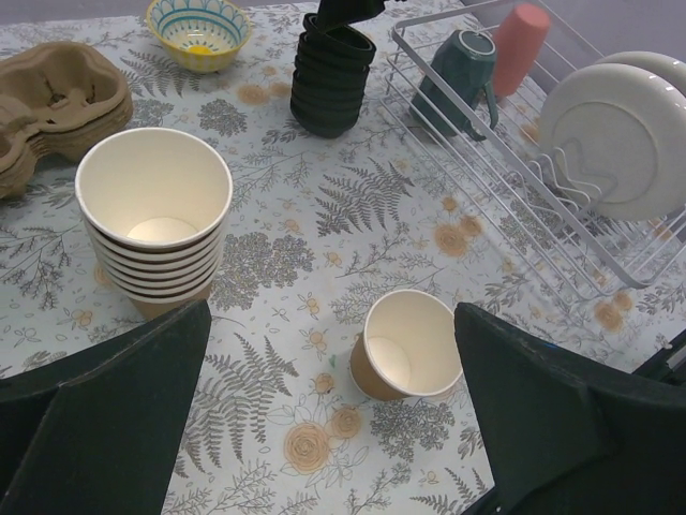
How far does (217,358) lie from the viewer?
0.378 m

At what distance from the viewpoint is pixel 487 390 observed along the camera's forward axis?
11.9cm

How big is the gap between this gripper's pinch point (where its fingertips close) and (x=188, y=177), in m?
0.197

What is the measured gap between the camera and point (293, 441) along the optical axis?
36.0 cm

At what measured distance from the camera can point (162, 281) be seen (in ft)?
0.889

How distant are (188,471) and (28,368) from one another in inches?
6.07

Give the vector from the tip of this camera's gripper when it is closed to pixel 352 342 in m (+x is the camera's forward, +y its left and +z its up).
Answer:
(0.268, -0.019, -0.063)

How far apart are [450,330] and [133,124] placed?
41.0 centimetres

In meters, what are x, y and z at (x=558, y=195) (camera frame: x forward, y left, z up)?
(0.562, -0.302, 0.088)

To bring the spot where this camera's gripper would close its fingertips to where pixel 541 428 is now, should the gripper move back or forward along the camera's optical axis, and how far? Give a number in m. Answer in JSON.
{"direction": "back", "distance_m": 0.062}

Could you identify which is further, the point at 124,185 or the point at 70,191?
the point at 70,191

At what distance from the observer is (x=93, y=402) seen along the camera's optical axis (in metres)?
0.080

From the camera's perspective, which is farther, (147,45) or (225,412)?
(147,45)

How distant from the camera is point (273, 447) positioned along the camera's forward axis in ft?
1.162

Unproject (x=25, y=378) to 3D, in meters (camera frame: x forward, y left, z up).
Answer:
(0.081, 0.060, -0.023)

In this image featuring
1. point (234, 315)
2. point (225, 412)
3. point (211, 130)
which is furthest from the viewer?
point (211, 130)

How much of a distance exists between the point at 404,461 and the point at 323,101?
0.392 meters

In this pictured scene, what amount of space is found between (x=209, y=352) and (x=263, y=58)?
0.421 meters

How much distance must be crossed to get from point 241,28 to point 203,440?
486mm

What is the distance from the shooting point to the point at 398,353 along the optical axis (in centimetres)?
41.9

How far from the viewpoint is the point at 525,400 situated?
0.095 metres

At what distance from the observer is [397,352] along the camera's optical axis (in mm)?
420

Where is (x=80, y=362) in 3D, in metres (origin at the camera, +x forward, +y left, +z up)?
(0.090, 0.055, -0.022)

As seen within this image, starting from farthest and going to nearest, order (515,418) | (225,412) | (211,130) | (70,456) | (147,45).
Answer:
(147,45) → (211,130) → (225,412) → (515,418) → (70,456)

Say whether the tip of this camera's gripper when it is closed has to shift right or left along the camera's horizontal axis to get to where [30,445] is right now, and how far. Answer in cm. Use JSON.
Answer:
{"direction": "left", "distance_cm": 4.5}

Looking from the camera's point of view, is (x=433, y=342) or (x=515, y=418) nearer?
(x=515, y=418)

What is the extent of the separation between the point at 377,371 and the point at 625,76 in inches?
15.93
